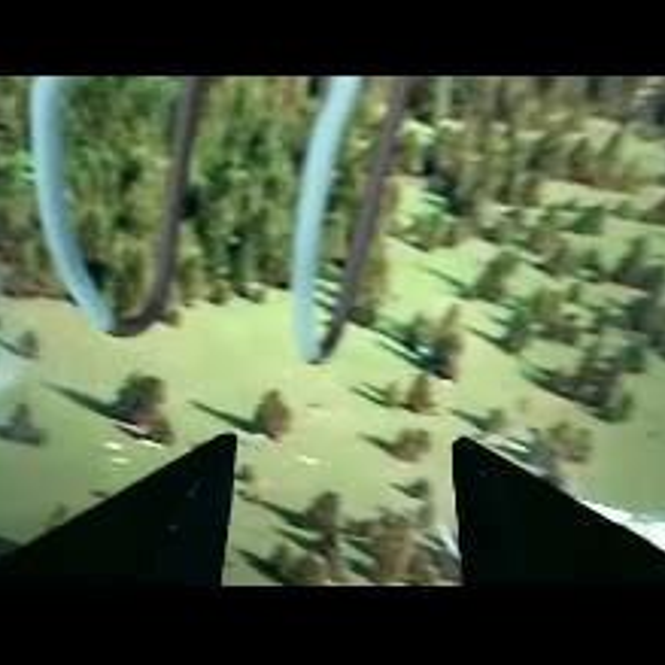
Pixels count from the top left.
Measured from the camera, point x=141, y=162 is 301 mm away.
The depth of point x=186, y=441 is 325 mm.
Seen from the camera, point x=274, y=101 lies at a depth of 301 mm.
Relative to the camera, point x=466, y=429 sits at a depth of 334 mm.
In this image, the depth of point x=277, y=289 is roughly 316 mm.
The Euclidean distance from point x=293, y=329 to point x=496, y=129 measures 121 mm.
